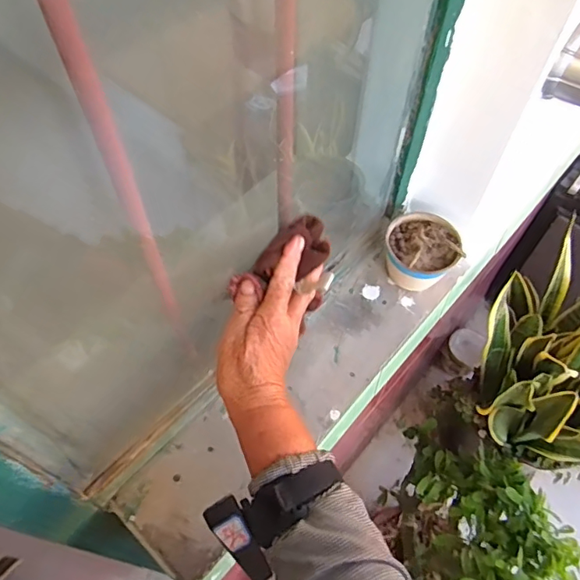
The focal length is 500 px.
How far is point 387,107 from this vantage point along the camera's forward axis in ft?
1.801

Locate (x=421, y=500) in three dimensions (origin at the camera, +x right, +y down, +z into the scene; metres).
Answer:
(0.300, 0.479, 1.152)

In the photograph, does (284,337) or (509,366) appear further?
(509,366)

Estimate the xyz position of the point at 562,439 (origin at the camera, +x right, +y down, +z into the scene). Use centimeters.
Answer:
(54.0, 29.6, 100.1)

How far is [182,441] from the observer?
54.0 centimetres

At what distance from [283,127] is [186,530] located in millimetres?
393

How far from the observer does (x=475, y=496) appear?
3.456 feet

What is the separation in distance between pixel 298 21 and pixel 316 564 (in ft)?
1.991

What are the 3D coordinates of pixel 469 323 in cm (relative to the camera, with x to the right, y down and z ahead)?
(57.4, 10.6, 161.3)

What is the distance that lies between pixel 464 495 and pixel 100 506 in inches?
32.69

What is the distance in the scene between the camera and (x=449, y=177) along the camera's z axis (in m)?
0.618

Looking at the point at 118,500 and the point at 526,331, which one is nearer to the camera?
the point at 118,500

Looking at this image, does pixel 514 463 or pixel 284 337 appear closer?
pixel 284 337

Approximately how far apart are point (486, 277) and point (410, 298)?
1.000m

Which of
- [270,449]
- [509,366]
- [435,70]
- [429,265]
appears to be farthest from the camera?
[509,366]

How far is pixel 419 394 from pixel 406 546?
48.4 centimetres

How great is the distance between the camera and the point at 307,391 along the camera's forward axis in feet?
1.879

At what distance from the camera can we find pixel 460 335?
61.38 inches

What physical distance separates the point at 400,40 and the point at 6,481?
0.500m

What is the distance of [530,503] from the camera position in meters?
1.006

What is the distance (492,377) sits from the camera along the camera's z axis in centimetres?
111.5

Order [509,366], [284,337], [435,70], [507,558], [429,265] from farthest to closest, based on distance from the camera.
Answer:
[509,366] > [507,558] > [429,265] > [435,70] > [284,337]

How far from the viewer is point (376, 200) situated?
2.075 ft
